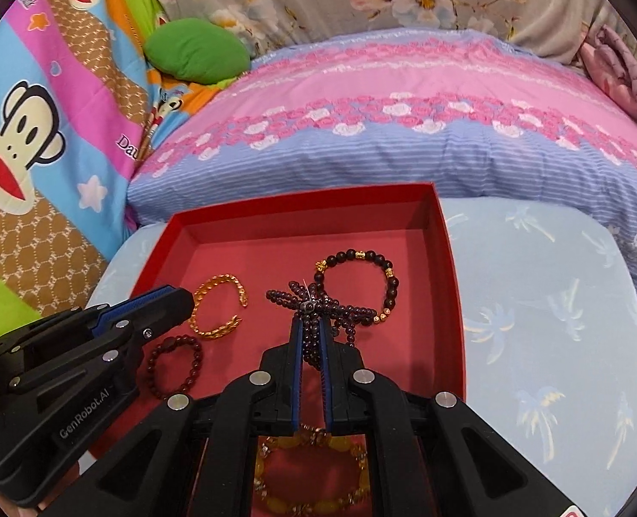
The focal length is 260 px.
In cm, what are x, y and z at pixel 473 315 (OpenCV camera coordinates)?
(10.4, 3.8, 15.3)

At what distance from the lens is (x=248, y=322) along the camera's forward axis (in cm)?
19.6

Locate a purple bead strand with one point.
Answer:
(322, 305)

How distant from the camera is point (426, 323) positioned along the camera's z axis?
0.160 metres

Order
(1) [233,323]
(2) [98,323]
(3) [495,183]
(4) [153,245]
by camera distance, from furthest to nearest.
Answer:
(4) [153,245] → (3) [495,183] → (1) [233,323] → (2) [98,323]

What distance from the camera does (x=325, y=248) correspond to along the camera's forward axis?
0.719 feet

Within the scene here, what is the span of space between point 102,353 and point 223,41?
882 millimetres

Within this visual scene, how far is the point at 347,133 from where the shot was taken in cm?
26.9

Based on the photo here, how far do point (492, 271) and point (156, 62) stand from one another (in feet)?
2.801

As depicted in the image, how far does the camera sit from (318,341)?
11.4 centimetres

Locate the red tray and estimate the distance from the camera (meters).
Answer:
(449, 274), 0.132 meters

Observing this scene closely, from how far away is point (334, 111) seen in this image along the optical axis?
313 millimetres

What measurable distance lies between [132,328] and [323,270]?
144 millimetres

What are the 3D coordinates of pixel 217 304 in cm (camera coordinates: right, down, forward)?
(-8.6, 3.9, 21.4)

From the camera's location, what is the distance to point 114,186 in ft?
1.109

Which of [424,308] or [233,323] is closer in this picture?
[424,308]

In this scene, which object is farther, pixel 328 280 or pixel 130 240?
pixel 130 240

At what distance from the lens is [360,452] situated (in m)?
0.118

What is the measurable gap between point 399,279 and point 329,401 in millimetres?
128
